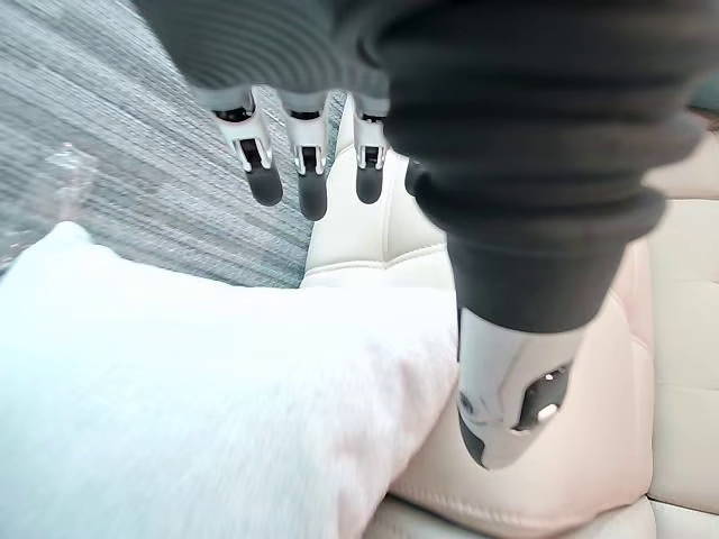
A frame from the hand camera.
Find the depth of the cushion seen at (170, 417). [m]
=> About 0.124 meters
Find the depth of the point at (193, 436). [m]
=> About 0.121 meters
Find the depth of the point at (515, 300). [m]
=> About 0.066 meters
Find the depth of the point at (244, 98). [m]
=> About 0.112 meters
